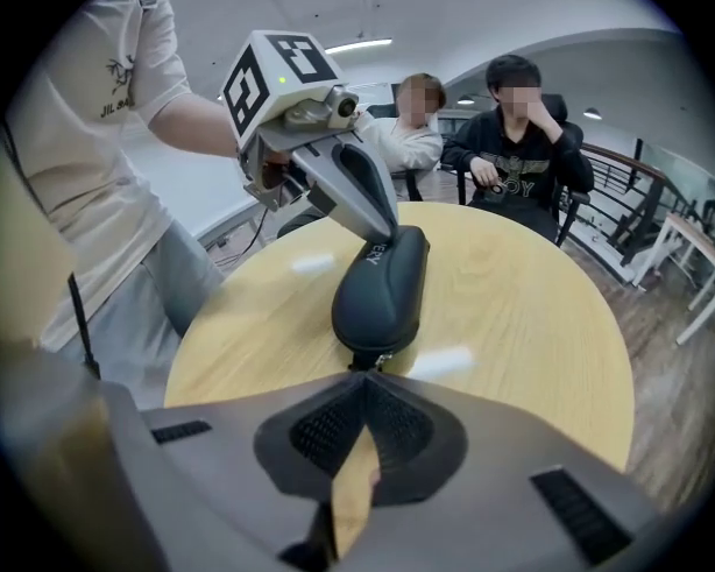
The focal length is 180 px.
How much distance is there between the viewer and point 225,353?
175 mm

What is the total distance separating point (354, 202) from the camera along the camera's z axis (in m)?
0.123

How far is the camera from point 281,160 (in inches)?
4.69

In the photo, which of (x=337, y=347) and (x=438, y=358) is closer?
(x=438, y=358)

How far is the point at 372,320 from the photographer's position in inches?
4.89

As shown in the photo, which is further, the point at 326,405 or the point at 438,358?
the point at 438,358

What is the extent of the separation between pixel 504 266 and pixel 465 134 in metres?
0.782

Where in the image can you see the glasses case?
(382, 286)

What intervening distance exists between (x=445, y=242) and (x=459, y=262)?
0.162 feet

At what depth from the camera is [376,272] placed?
136 millimetres

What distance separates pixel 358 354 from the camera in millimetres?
127

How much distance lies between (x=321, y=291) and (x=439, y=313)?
0.139 meters

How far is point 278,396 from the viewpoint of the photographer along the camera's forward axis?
2.77 inches

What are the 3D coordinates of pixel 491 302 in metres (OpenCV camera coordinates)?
(0.135, 0.017, 0.150)

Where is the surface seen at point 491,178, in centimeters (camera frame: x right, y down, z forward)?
(50.0, -40.3, 49.4)

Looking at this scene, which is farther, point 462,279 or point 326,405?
point 462,279

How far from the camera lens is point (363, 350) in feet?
0.409

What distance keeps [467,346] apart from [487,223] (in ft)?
0.799
